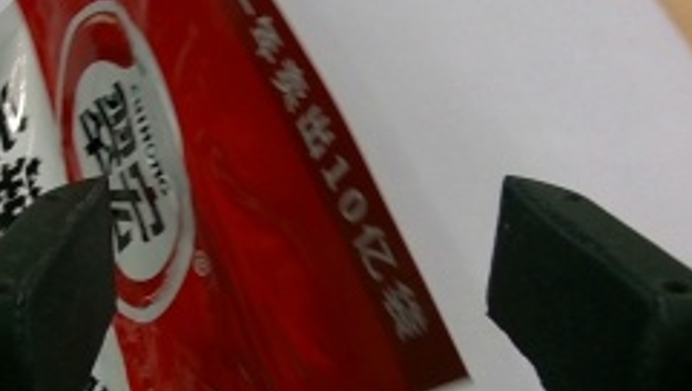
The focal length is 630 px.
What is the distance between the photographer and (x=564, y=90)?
360 mm

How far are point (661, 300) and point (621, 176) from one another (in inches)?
11.78

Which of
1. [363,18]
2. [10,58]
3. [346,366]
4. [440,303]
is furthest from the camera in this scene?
[363,18]

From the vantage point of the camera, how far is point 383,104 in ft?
1.04

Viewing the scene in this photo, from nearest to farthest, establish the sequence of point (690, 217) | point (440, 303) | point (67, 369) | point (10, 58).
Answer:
1. point (67, 369)
2. point (10, 58)
3. point (440, 303)
4. point (690, 217)

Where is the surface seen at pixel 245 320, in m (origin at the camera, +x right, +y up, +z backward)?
(-0.022, -0.027, -0.132)

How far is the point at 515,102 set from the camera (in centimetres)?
34.6

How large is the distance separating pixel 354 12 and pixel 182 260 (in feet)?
0.74

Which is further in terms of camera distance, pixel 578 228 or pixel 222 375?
pixel 222 375

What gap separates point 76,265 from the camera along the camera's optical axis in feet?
0.26

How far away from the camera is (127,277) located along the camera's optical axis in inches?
5.92

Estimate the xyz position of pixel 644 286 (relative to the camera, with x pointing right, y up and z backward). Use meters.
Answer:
(0.033, -0.010, -0.075)

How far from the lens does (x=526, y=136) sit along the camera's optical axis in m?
0.34

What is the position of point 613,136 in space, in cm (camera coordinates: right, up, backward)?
(14.1, 3.2, -35.9)

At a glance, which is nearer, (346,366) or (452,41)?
(346,366)

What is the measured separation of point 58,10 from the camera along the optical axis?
0.521ft

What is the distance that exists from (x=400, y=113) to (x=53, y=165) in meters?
0.19

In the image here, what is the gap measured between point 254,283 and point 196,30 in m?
0.06

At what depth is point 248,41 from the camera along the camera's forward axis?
0.12m

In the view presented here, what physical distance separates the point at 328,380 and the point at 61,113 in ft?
0.34

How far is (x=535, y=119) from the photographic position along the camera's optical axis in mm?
346

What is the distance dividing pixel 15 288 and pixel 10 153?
129mm

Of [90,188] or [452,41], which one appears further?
[452,41]
